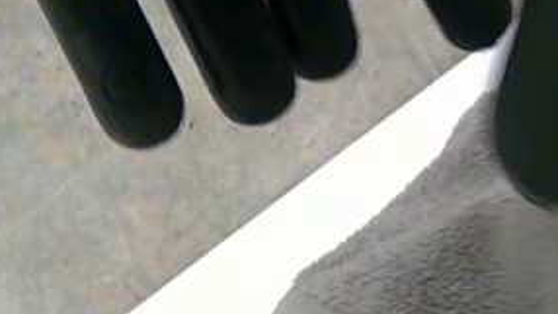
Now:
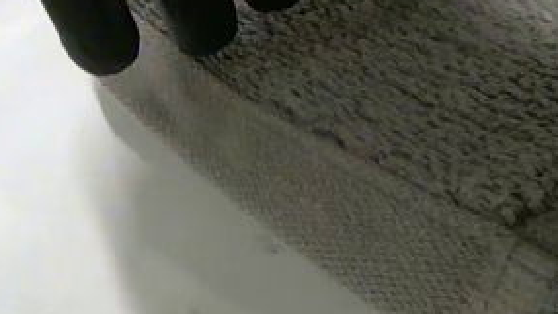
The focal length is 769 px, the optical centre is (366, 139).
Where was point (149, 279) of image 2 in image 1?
out of view
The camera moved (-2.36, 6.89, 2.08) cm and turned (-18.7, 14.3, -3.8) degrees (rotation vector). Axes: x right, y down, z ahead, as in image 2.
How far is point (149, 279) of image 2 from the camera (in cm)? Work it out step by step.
Same point in image 1: out of view, so can't triangulate
Estimated depth ≈ 15.0 cm
